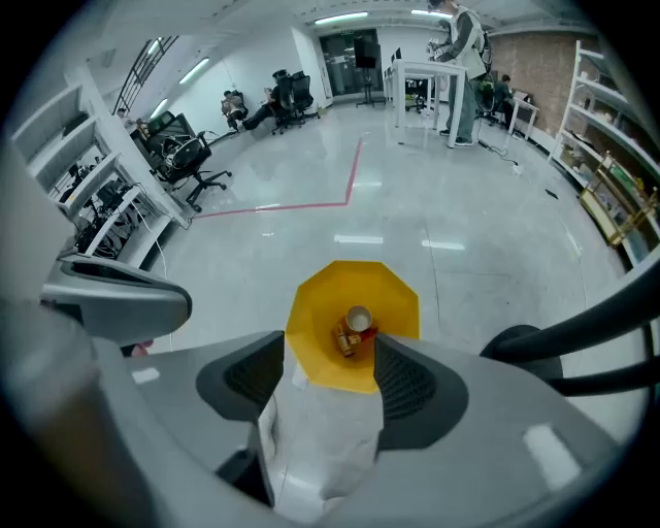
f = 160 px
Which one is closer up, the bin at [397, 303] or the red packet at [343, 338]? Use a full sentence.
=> Weighing the bin at [397, 303] against the red packet at [343, 338] for camera distance, the nearer is the bin.
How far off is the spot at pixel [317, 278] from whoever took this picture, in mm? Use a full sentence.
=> The z-distance from the camera to the spot at pixel [317, 278] is 307 mm.
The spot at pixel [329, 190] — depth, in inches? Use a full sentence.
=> The spot at pixel [329, 190] lies at roughly 37.3 in from the camera.
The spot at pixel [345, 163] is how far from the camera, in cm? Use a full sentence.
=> The spot at pixel [345, 163] has a depth from the camera of 113.3 cm.
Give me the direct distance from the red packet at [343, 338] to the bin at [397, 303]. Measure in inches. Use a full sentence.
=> Measured point to point, the red packet at [343, 338] and the bin at [397, 303] are 8.4 in apart.
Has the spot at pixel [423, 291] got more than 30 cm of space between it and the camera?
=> Yep
